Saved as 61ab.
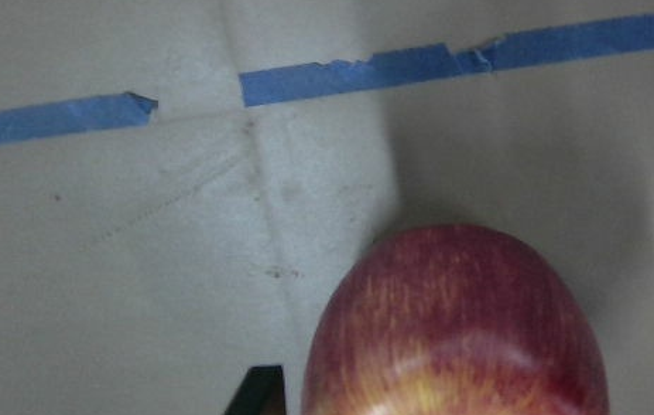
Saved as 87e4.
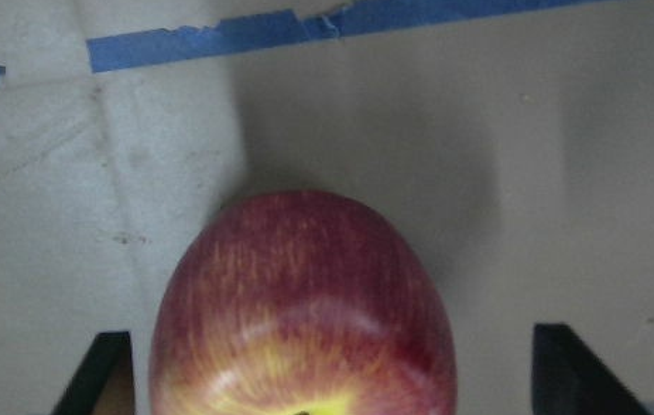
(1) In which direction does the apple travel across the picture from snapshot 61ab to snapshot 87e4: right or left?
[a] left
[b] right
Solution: a
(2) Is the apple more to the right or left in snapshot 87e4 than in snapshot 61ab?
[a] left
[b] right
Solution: a
